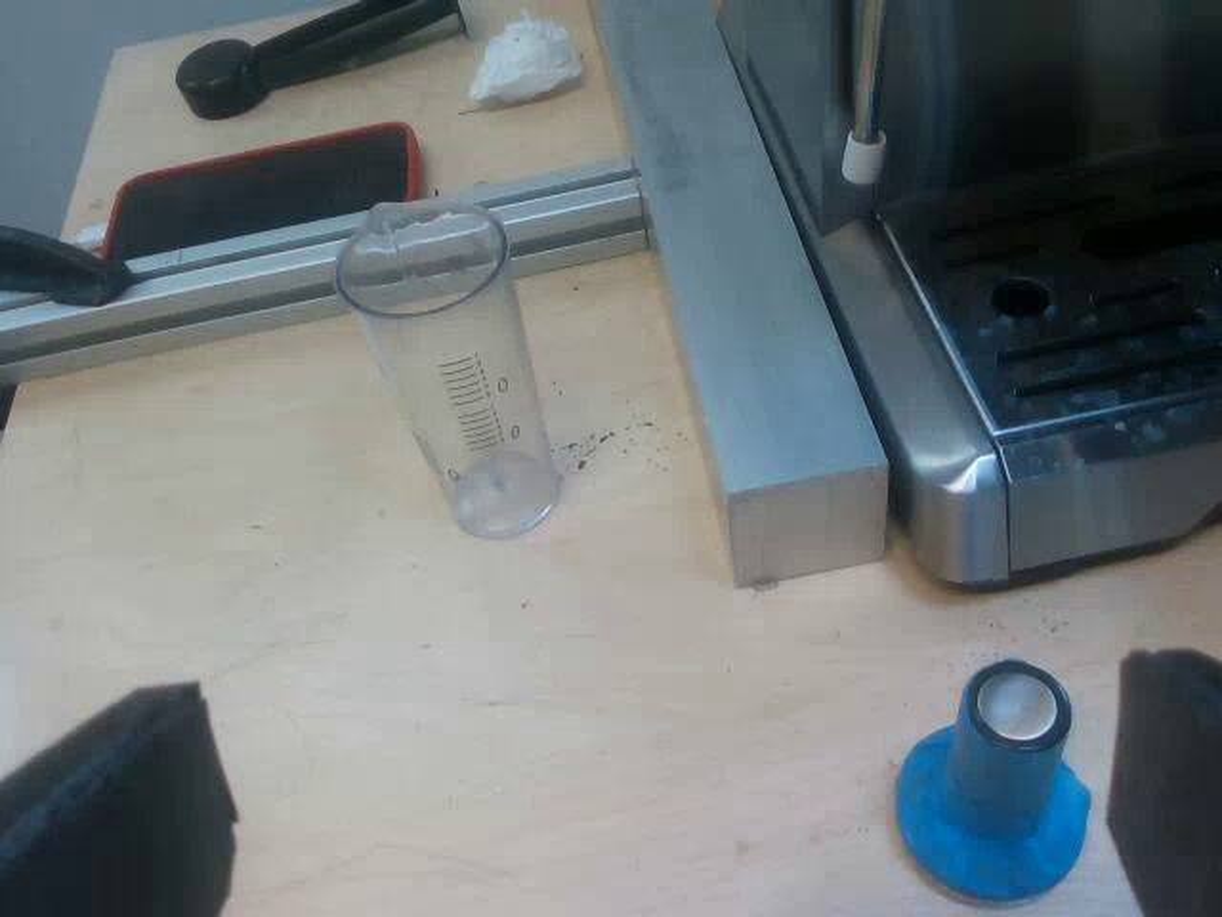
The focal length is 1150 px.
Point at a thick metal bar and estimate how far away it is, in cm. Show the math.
Pixel: (755, 325)
Opposite edges: (671, 297), (807, 263)
Size in pixels = √((807 − 671)² + (297 − 263)²) = 140 px
Real size ≈ 4.9 cm
Distance from the camera = focal length × real size ÷ size in pixels = 1150 × 4.9 ÷ 140 = 40.2 cm
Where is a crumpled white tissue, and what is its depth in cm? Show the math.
Pixel: (526, 58)
Opposite edges: (474, 78), (571, 42)
Size in pixels = √((571 − 474)² + (78 − 42)²) = 103 px
Real size ≈ 5.2 cm
Distance from the camera = focal length × real size ÷ size in pixels = 1150 × 5.2 ÷ 103 = 58.1 cm
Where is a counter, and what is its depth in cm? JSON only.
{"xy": [382, 650], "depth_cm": 39.2}
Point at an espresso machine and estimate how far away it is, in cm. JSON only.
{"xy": [1070, 363], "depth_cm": 35.7}
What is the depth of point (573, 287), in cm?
49.9
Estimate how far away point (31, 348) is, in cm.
49.9
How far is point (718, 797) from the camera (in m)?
0.34
